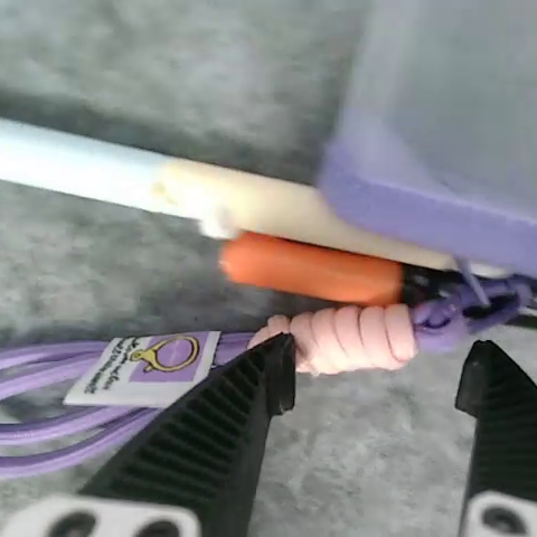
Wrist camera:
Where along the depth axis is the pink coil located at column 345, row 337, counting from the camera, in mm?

125 mm

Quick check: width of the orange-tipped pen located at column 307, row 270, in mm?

13 mm

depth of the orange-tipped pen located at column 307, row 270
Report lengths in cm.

12.3 cm

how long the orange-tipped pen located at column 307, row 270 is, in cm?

4.5 cm

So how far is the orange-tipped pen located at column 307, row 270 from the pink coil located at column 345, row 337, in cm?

1.9 cm

